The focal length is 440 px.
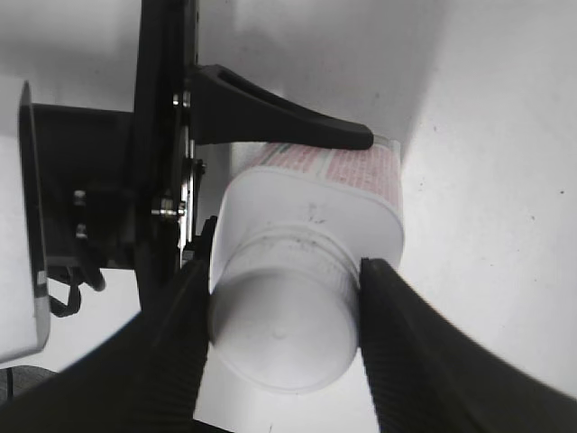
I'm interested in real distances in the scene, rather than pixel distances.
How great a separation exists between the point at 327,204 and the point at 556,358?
189 millimetres

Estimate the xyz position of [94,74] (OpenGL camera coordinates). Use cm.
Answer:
(-9.7, 6.2, -22.1)

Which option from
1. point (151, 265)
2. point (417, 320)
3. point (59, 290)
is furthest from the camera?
point (59, 290)

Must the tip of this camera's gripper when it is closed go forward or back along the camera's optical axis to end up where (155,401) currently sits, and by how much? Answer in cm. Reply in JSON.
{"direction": "back", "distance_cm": 4.8}

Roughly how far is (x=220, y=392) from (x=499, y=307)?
0.179 metres

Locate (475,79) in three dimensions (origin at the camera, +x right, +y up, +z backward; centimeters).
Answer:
(7.6, 4.9, -18.3)

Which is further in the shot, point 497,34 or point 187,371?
point 497,34

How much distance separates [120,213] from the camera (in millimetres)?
141

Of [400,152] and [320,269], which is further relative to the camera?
[400,152]

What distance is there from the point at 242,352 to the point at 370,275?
3.7 cm

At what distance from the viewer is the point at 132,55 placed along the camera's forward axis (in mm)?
212

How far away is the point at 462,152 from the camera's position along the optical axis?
197 mm

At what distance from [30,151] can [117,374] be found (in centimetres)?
5.3

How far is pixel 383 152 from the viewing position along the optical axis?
172mm

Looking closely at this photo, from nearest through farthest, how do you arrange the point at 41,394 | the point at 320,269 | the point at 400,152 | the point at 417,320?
the point at 41,394
the point at 417,320
the point at 320,269
the point at 400,152

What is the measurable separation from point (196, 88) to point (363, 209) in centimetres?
6.8

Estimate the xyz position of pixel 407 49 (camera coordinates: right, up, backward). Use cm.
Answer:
(4.9, 6.2, -18.4)

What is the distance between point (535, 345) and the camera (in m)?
0.233

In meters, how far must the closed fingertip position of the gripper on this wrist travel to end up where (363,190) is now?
0.036

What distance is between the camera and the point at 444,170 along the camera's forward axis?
0.202m

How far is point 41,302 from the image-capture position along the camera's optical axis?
0.349 feet

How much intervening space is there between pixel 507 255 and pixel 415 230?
0.044 meters

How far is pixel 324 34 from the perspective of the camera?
190 millimetres

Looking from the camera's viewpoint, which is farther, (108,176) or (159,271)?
(159,271)

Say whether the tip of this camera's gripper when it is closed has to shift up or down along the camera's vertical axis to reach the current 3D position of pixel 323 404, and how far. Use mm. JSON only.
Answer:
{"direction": "down", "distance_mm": 101}

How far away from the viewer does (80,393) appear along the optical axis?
6.5 cm

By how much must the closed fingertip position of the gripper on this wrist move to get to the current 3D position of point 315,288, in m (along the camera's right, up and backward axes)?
(0.007, 0.005, 0.017)
